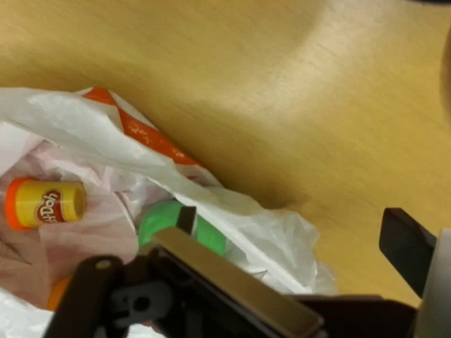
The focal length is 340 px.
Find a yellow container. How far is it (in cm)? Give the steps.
Location: (49, 207)
Opposite edges: (45, 180), (45, 223)
Size in the image = 223 - 180 = 43 px
True size: about 4.0 cm
Depth = focal length * true size / size in the image = 340 * 4.0 / 43 = 31.6 cm
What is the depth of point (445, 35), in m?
0.246
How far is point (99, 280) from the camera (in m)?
0.097
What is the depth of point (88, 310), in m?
0.085
